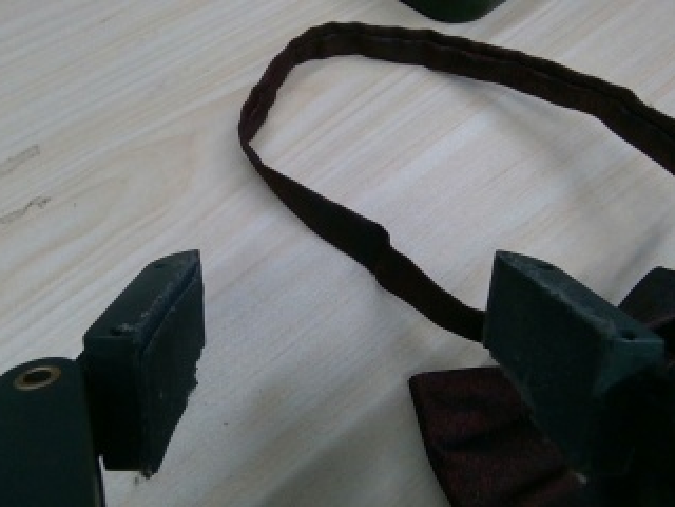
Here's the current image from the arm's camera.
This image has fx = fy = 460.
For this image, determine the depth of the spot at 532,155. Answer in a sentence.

The range from the camera to the spot at 532,155 is 166 millimetres.

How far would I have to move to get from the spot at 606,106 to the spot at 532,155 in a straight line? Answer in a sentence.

The real-world distance between the spot at 606,106 and the spot at 532,155 is approximately 27 millimetres.

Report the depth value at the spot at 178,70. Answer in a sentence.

In camera coordinates, the spot at 178,70 has a depth of 190 millimetres.

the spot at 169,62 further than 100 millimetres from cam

yes

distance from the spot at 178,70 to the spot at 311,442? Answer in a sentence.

The spot at 178,70 and the spot at 311,442 are 158 millimetres apart.

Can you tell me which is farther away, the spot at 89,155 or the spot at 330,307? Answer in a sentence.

Of the spot at 89,155 and the spot at 330,307, the camera is farther from the spot at 89,155.

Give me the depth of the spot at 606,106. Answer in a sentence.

Measured from the camera, the spot at 606,106 is 161 millimetres away.

